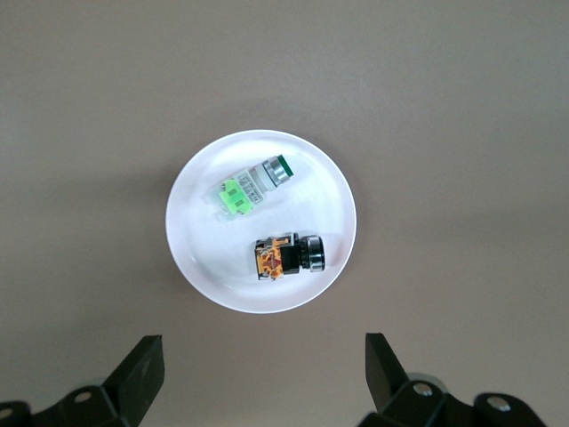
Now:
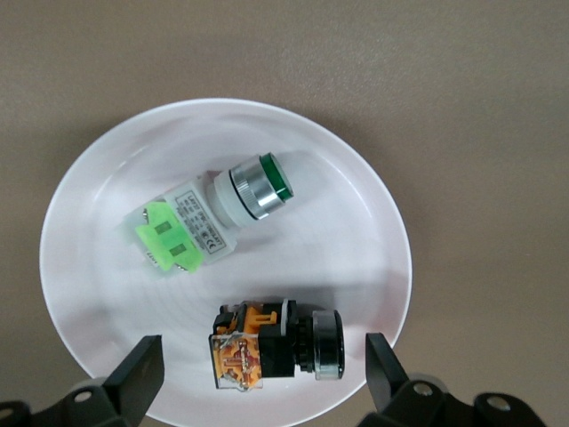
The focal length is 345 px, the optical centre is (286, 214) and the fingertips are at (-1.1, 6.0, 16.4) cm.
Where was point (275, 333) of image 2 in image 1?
[288, 245]
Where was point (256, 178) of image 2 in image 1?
[276, 166]
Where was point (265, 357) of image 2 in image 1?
[284, 258]
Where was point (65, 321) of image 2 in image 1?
[177, 251]
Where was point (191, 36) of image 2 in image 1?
[236, 100]
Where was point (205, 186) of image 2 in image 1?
[252, 171]
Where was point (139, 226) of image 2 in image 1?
[220, 192]
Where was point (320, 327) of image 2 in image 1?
[311, 244]
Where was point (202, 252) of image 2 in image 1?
[251, 203]
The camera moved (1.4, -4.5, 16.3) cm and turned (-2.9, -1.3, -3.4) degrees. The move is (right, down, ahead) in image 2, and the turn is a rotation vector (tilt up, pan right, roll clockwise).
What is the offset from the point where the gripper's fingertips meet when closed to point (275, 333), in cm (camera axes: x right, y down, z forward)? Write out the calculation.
Match in image 1: (288, 245)
Lens distortion: small
Without the rotation = (288, 245) rotated by (2.9, 1.3, 3.4) degrees = (294, 228)
Disparity in y = 228 − 333 = -105 px
Pixels from centre = 228 − 214 = 14 px
Depth = (focal length × move down − pixels from centre × move ahead) / disparity = (345 × (-4.5) − 14 × 16.3) / (-105) = (-1552.5 − 228.2) / (-105) = -1780.7 / (-105) = 17.0 cm
Right of the camera = (x − centre x) × depth / focal length = (275 − 286) × 17.0 / 345 = -0.5 cm
Down from the camera = (y − centre y) × depth / focal length = (333 − 214) × 17.0 / 345 = 5.9 cm
Offset = (right, down, depth) − fingertips = (-0.5, 5.9, 17.0) − (-1.1, 6.0, 16.4) = (0.6, -0.1, 0.6) cm
Would the fingertips close on that exact spot? maybe
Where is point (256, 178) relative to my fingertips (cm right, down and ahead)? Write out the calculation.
Match in image 1: (276, 166)
Lens distortion: small
Without the rotation = (276, 166) rotated by (2.9, 1.3, 3.4) degrees = (287, 148)
Disparity in x = 287 − 256 = 31 px
Pixels from centre = 287 − 286 = 1 px
Depth = (focal length × move right − pixels from centre × move ahead) / disparity = (345 × 1.4 − 1 × 16.3) / 31 = (483 − 16.3) / 31 = 466.7 / 31 = 15.1 cm
Right of the camera = (x − centre x) × depth / focal length = (256 − 286) × 15.1 / 345 = -1.3 cm
Down from the camera = (y − centre y) × depth / focal length = (178 − 214) × 15.1 / 345 = -1.6 cm
Offset = (right, down, depth) − fingertips = (-1.3, -1.6, 15.1) − (-1.1, 6.0, 16.4) = (-0.2, -7.6, -1.3) cm
Would the fingertips close on that exact spot? no
